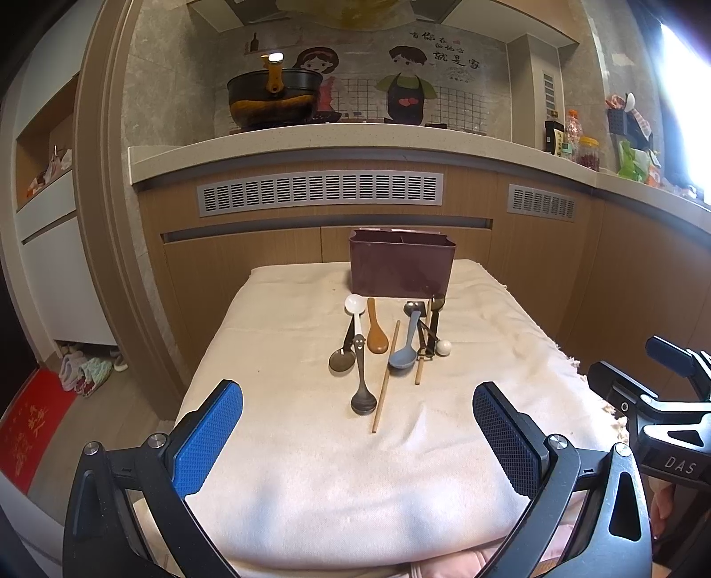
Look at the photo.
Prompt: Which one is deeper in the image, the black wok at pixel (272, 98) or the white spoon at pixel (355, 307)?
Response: The black wok.

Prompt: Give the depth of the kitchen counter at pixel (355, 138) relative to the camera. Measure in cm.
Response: 50.5 centimeters.

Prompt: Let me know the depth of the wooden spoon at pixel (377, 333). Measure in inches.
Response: 15.6 inches.

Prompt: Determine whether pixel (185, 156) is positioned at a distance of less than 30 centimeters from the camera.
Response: Nope.

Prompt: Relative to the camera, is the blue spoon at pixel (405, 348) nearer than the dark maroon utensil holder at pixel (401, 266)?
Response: Yep.

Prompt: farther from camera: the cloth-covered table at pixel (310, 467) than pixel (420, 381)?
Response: Nope.

